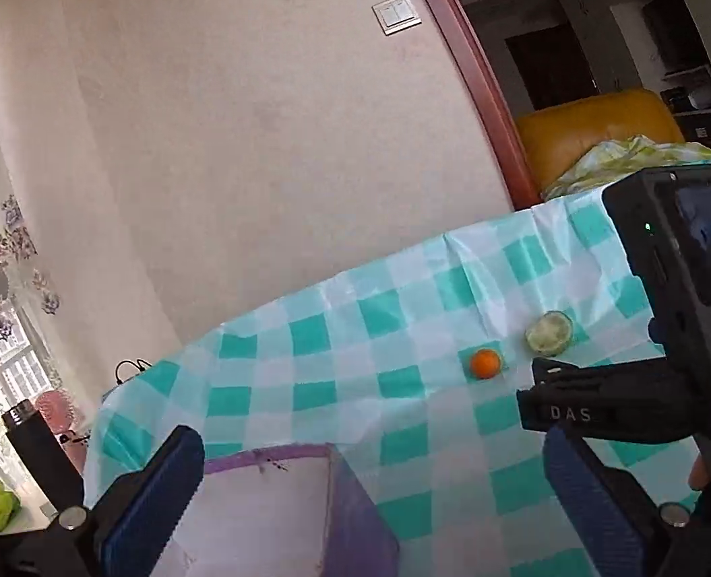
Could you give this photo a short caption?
Grippers over a checked tablecloth
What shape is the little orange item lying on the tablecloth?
It is round, like a small ball.
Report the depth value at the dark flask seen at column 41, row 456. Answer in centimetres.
39.0
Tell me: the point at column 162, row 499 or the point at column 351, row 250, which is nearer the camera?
point at column 162, row 499
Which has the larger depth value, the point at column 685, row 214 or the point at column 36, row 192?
point at column 36, row 192
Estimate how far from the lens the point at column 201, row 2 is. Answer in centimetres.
85.8
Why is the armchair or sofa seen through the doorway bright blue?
It isn't blue; the seat beyond the doorway is a yellowish-orange colour.
